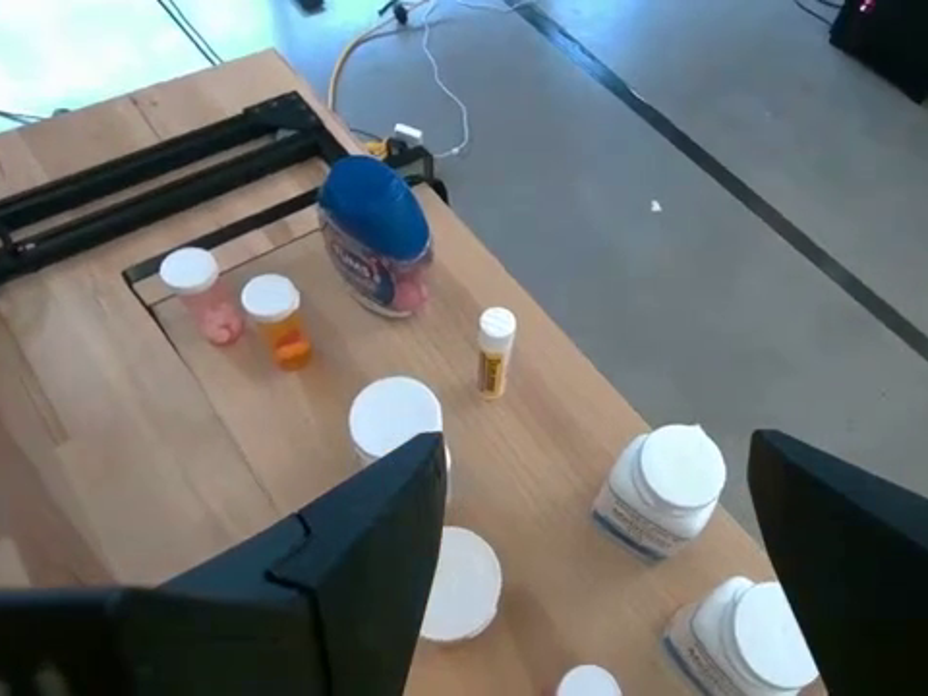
Does a push to the right in the image carry the blue-lidded jar away from or toward the pinkish bottle seen at (194, 290)? away from
Rotate this picture by 180°. Which side is the blue-lidded jar on relative to the pinkish bottle seen at (194, 290), left or right? left
